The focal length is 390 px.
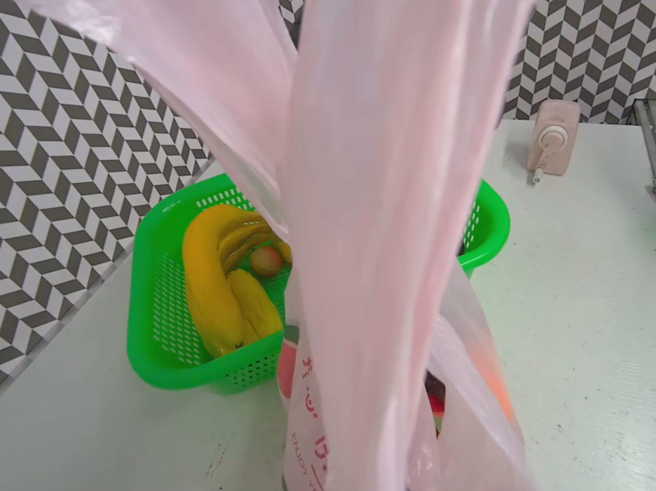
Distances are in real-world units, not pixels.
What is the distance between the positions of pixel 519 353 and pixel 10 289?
583mm

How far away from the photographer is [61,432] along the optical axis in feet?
1.418

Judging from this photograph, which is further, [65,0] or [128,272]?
[128,272]

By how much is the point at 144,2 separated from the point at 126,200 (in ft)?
1.917

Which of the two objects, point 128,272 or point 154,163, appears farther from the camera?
point 154,163

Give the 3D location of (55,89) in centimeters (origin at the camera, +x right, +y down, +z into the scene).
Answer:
(-33.4, -18.0, 50.6)

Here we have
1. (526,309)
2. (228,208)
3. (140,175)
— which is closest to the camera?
(526,309)

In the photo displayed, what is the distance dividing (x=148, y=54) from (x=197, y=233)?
1.091 ft

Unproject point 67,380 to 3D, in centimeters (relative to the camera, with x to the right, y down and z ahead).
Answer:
(-29.4, 14.4, 47.1)

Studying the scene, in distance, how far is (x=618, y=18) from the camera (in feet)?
1.750

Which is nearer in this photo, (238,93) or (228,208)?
(238,93)

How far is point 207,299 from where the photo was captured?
1.204 ft

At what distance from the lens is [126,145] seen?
0.600 m

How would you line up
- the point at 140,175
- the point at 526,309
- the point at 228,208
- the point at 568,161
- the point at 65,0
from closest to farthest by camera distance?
the point at 65,0 < the point at 526,309 < the point at 228,208 < the point at 568,161 < the point at 140,175

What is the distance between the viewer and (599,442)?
31.3 centimetres

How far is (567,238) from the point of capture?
0.452m

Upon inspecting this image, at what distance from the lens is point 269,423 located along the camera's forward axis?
38.6 cm

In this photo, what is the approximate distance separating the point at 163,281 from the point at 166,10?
1.233ft

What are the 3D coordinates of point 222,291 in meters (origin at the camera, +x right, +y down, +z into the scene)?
(-0.096, 0.041, 0.372)

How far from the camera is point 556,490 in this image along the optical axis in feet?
0.982

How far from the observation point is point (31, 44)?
0.475 meters

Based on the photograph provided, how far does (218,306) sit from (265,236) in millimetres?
160

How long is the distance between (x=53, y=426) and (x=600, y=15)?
0.864 meters
